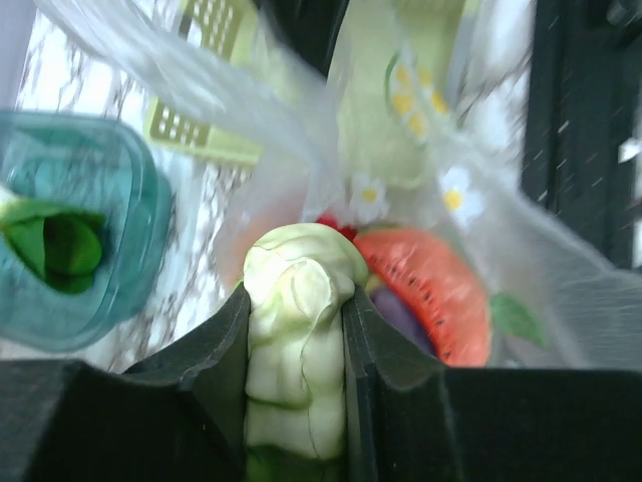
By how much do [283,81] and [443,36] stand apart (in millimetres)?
269

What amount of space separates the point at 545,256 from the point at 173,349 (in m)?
0.34

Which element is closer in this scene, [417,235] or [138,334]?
[417,235]

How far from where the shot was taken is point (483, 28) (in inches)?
15.26

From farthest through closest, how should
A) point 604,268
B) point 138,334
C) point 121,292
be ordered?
point 138,334
point 121,292
point 604,268

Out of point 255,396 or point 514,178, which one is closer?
point 255,396

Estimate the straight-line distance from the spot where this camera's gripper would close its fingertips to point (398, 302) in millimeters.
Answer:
192

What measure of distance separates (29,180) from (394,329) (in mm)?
645

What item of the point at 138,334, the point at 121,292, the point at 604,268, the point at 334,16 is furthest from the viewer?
the point at 138,334

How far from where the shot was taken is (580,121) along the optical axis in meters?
0.35

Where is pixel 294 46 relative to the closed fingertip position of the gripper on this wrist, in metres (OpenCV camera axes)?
(-0.008, -0.119, 0.049)

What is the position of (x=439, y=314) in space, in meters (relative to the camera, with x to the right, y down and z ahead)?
(0.094, 0.056, 0.316)

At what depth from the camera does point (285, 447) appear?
10.4 centimetres

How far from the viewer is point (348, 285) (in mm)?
125

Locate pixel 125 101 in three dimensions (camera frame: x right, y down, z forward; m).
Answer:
(-0.265, -0.193, 0.522)

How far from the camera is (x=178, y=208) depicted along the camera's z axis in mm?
470

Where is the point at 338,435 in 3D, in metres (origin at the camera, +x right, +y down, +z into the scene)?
(0.004, 0.050, 0.104)

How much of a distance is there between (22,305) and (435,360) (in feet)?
2.05

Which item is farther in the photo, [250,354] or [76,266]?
[76,266]

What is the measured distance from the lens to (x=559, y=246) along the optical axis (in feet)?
1.10

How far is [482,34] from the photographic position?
38.7cm

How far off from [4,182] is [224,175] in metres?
0.37

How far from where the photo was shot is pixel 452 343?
309 mm

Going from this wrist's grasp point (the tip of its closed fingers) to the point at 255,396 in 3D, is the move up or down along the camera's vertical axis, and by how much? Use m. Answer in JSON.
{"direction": "down", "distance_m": 0.022}

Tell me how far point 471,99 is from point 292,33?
24.8 cm

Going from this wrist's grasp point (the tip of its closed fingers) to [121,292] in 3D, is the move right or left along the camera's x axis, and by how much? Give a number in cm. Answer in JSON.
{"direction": "left", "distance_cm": 19.0}

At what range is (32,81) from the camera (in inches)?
23.28
